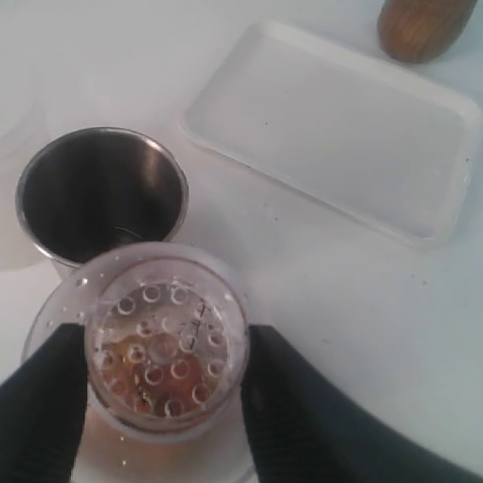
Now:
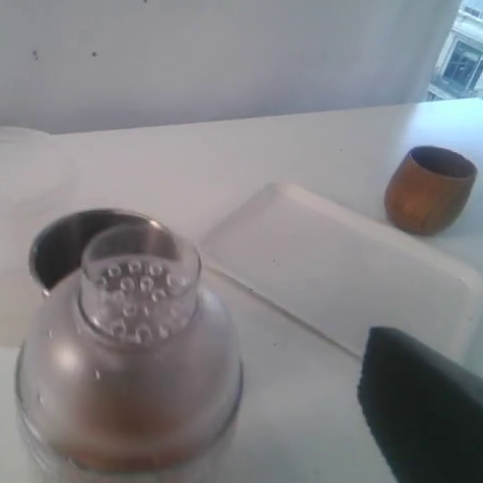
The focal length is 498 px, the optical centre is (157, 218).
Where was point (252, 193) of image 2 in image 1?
[233, 40]
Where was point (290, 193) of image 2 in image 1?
[275, 33]
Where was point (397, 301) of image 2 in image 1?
[395, 150]
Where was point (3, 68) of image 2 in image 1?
out of view
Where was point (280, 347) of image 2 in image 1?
[283, 223]
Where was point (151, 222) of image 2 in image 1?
[147, 142]
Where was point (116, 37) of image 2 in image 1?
out of view
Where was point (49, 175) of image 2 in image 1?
[12, 95]
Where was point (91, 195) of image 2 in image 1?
[54, 73]
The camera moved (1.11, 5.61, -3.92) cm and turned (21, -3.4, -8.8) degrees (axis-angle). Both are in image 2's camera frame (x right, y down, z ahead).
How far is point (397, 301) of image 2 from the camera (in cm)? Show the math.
In image 1: (395, 150)
Lens distortion: small
Without the rotation = (395, 150) rotated by (-21, 3.4, 8.8) degrees = (435, 378)
Disparity in y = 378 - 301 = 77 px
Pixels from centre = 378 - 218 = 160 px
Depth = (focal length * move down - pixels from centre * move ahead) / disparity = (498 * 5.61 - 160 * (-3.92)) / 77 = (2793.78 - (-627.2)) / 77 = 3420.98 / 77 = 44.4 cm
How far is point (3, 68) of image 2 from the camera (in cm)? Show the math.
In image 1: out of view, so can't triangulate
Depth by eye: about 59.6 cm
